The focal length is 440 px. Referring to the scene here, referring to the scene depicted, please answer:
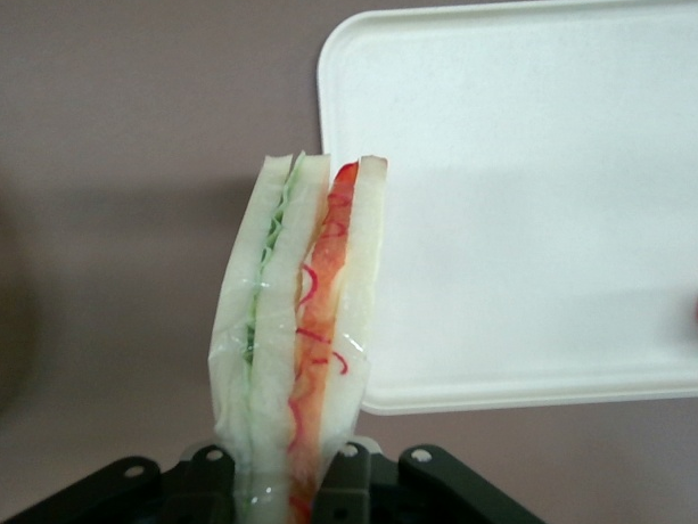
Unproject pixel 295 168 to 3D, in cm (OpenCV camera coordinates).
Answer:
(-2.1, -3.6, 17.0)

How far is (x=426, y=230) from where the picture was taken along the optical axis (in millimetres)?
303

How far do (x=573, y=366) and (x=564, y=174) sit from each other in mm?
144

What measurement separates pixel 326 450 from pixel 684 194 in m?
0.311

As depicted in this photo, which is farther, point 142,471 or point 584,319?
point 584,319

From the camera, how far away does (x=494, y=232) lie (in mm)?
304

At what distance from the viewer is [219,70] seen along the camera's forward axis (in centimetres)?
27.7

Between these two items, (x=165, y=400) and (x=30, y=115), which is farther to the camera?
(x=165, y=400)

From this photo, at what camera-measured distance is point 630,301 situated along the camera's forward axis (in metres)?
0.318

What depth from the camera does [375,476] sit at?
108 millimetres

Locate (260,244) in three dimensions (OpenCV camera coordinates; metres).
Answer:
(-0.029, -0.006, 0.142)

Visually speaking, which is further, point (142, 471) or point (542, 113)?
point (542, 113)

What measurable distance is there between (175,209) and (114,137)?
5.9 cm

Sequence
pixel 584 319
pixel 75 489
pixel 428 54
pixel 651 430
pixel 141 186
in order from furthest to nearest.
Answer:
1. pixel 651 430
2. pixel 584 319
3. pixel 141 186
4. pixel 428 54
5. pixel 75 489

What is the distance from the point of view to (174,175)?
29.4cm

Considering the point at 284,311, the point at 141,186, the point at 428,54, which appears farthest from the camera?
the point at 141,186

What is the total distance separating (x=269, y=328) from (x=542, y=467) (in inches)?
13.00

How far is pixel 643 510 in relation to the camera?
0.368 meters

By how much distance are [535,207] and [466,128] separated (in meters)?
0.073

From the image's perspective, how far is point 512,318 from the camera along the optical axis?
321mm

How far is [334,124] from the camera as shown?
0.284m

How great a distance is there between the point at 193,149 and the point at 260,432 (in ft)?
0.750

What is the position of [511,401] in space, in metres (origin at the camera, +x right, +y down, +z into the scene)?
(0.125, 0.107, 0.337)
